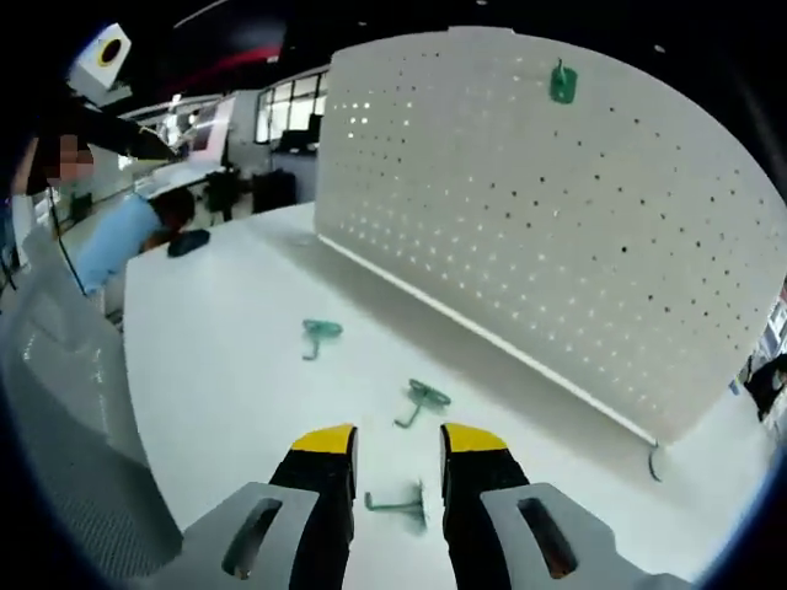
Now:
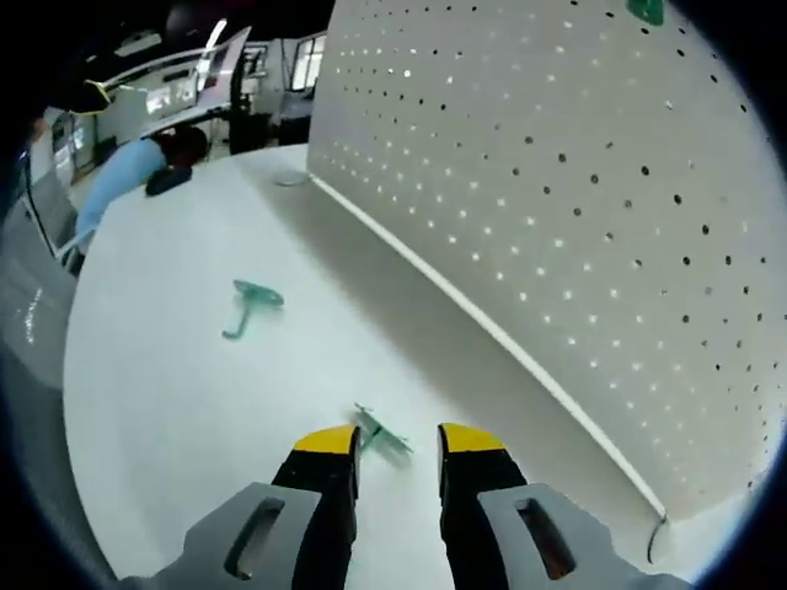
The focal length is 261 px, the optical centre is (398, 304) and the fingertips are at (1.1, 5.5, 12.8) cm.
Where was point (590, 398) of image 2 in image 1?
[585, 380]
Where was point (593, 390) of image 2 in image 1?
[584, 371]
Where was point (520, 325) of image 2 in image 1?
[520, 336]
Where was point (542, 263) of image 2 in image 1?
[524, 291]
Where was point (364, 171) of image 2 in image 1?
[369, 231]
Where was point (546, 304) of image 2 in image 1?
[533, 317]
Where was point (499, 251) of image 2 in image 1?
[494, 288]
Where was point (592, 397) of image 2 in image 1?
[584, 377]
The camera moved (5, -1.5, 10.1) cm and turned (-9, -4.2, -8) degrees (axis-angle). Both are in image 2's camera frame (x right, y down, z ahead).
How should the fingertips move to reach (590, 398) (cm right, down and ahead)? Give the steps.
Match in image 1: (585, 380)
Lens distortion: too large to triangulate
Estimated depth ~ 15.9 cm
Right of the camera ~ 15.6 cm
Down from the camera ~ 7.7 cm
Offset = (right, down, depth) - fingertips = (15.6, 7.7, 15.9) - (1.1, 5.5, 12.8) = (14.5, 2.2, 3.1) cm
Is that point where the fingertips would close? no
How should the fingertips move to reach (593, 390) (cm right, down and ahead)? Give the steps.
Match in image 1: (584, 371)
Lens distortion: too large to triangulate
Estimated depth ~ 15.5 cm
Right of the camera ~ 15.3 cm
Down from the camera ~ 6.7 cm
Offset = (right, down, depth) - fingertips = (15.3, 6.7, 15.5) - (1.1, 5.5, 12.8) = (14.2, 1.2, 2.7) cm
Is that point where the fingertips would close? no
